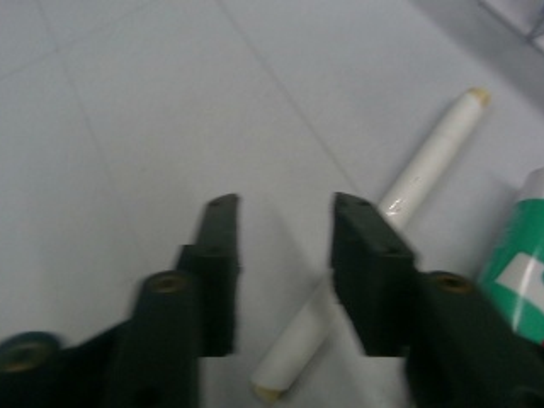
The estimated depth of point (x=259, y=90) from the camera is 180 mm.
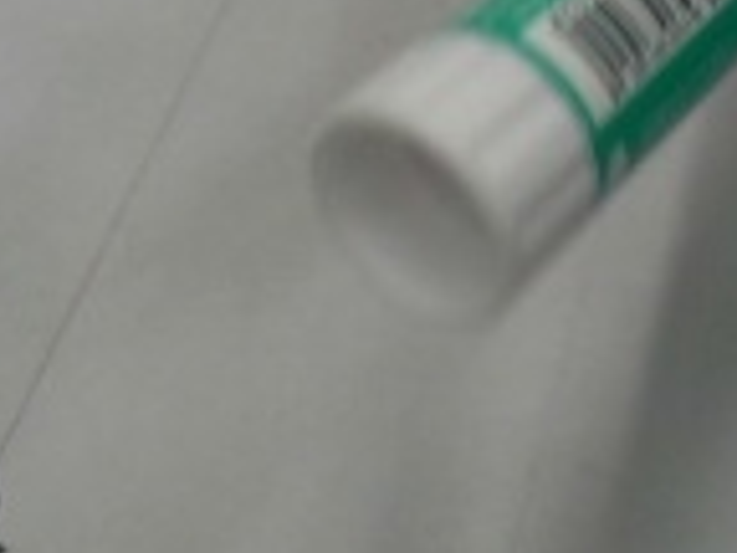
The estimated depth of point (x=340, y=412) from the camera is 203 mm.
